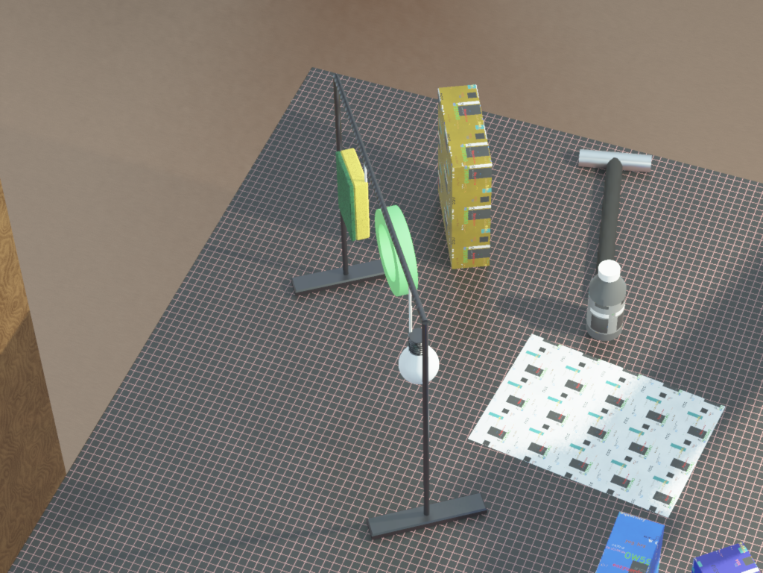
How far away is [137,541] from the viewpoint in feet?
9.322

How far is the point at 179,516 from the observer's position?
286.6cm

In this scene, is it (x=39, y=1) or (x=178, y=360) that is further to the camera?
(x=39, y=1)

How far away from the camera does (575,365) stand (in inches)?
119.05

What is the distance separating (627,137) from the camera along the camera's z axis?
436.9 cm

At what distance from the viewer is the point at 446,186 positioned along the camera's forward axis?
3104 millimetres

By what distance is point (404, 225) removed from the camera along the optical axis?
2.674 m

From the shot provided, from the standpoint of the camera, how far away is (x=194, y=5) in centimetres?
466.6

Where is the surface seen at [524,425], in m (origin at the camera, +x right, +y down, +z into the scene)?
(0.199, 0.193, 2.955)

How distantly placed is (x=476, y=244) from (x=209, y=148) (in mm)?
1372

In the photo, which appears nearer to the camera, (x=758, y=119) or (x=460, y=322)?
(x=460, y=322)

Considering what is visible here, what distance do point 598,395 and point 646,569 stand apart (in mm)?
456

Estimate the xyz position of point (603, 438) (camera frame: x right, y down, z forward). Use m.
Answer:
(0.307, 0.209, 2.938)

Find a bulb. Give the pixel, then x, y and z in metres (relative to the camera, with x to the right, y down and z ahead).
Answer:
[414,359], at (0.042, 0.092, 2.676)

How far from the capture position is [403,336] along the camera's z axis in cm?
306.5

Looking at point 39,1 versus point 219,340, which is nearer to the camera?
point 219,340

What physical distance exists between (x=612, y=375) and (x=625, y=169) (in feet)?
1.313

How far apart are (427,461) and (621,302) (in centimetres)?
42.6

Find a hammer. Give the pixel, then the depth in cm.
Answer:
[612,192], 321.1 cm
